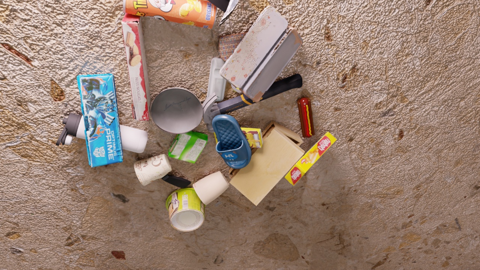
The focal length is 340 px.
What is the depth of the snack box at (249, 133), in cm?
106.6
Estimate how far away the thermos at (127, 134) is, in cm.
98.8
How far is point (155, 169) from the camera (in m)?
1.072
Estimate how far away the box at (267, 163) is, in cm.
113.4
